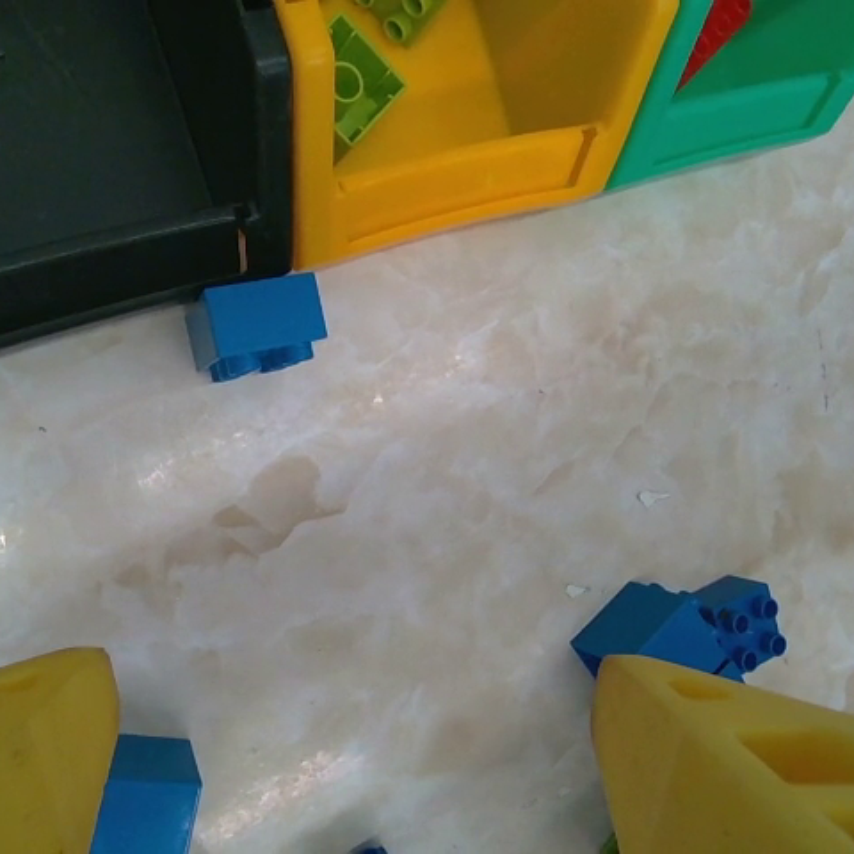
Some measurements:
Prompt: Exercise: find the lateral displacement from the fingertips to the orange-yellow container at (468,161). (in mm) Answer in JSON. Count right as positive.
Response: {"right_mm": 35}

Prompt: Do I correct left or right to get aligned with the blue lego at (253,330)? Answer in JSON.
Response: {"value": "left"}

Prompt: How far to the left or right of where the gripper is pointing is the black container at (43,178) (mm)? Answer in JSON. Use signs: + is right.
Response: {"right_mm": -97}

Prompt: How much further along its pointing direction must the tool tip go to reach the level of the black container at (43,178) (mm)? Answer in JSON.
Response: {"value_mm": 159}

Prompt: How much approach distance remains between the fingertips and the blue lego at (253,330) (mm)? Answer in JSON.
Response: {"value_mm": 116}

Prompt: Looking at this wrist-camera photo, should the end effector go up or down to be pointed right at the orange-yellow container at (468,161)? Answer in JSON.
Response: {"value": "up"}

